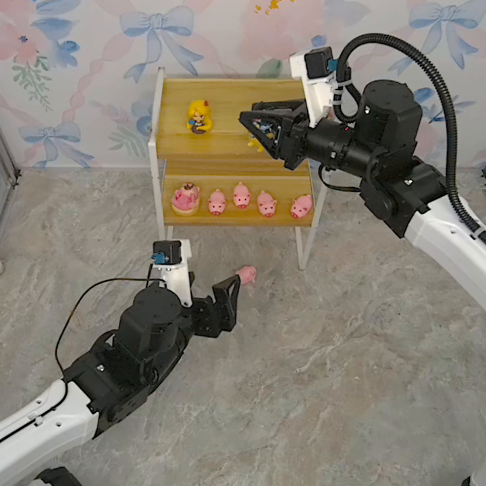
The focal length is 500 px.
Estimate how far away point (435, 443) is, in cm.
84.2
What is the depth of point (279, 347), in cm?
95.3
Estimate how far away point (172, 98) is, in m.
0.906
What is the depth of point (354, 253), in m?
1.088
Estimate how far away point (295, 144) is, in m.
0.639
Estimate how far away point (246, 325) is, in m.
0.981
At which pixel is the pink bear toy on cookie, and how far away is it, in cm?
(185, 200), 92.4 cm
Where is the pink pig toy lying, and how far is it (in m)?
(266, 205), 0.928 m
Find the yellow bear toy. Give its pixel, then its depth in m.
(199, 110), 0.787 m
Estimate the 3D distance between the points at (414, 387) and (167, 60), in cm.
79.0
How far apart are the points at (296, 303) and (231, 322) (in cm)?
33.4
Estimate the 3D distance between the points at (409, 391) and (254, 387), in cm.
27.7
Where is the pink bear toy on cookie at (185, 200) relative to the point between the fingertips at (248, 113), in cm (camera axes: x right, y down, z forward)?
-10.5, 11.3, 21.6
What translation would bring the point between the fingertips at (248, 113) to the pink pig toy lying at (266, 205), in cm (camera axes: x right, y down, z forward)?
4.6, 12.2, 22.0
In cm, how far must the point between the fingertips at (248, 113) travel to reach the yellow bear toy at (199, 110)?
10.9
